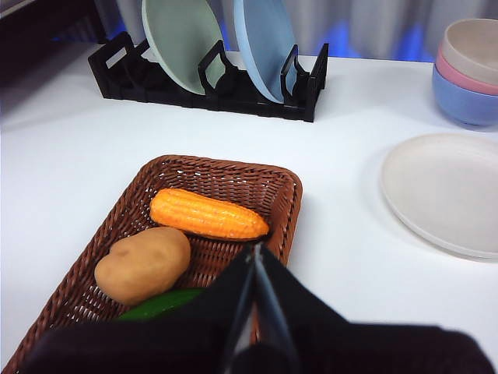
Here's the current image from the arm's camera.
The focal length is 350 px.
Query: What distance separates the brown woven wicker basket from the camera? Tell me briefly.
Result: In camera coordinates, the brown woven wicker basket has a depth of 42 centimetres.
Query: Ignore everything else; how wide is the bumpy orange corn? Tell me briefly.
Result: Edge to edge, the bumpy orange corn spans 4 centimetres.
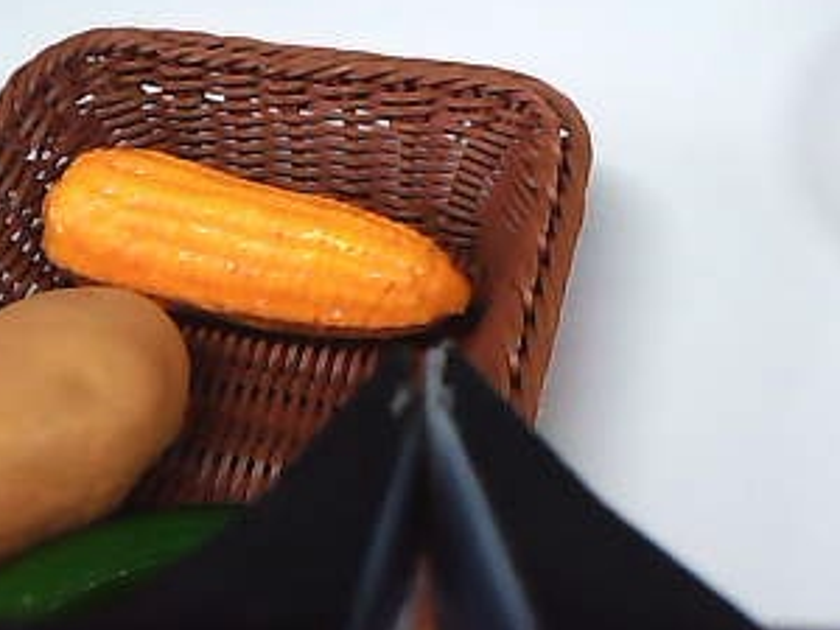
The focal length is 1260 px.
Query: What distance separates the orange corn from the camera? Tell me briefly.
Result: In camera coordinates, the orange corn has a depth of 37 centimetres.
